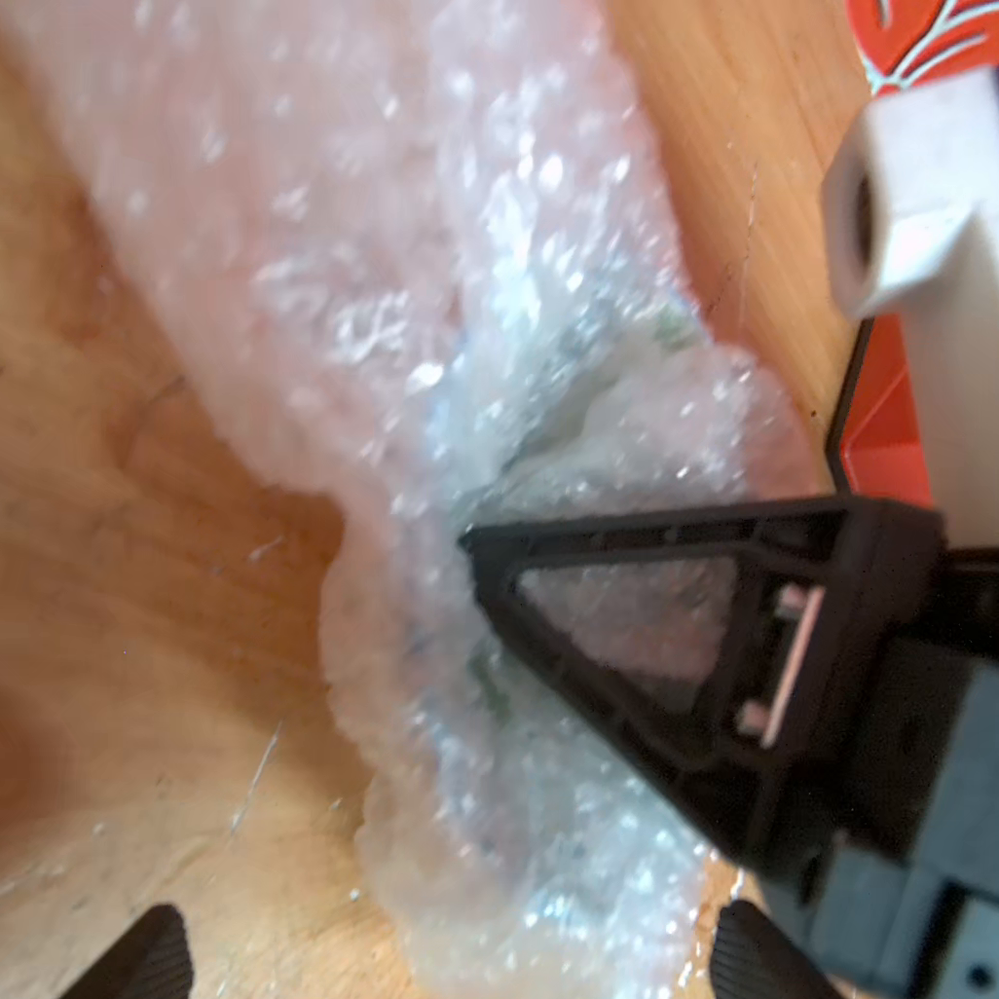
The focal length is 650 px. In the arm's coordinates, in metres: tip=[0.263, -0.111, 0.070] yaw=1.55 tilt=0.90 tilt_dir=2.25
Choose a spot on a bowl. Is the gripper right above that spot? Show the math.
Bowl: pixel (592, 384)
Going straight down, the gripper lands at: (254, 845)
Gap right in the picture: about 0.051 m
Gap up in the picture: about 0.090 m
Picture right, in the arm's axes = (cos(yaw), sin(yaw)) = (cos(1.55), sin(1.55)) = (0.021, 1.000)
Picture up, in the arm's axes = (-sin(yaw), cos(yaw)) = (-1.000, 0.021)
Move = gap right * picture right + gap up * picture up = 0.051 * (0.021, 1.000) + 0.090 * (-1.000, 0.021) = (-0.089, 0.053) m
New position = tip + move = (0.263, -0.111) + (-0.089, 0.053) = (0.174, -0.058) m
Length of the move = sqrt((-0.089)^2 + 0.053^2) = 0.104 m
Lined up (within 0.02 m)? 0.104 >= 0.02, so no
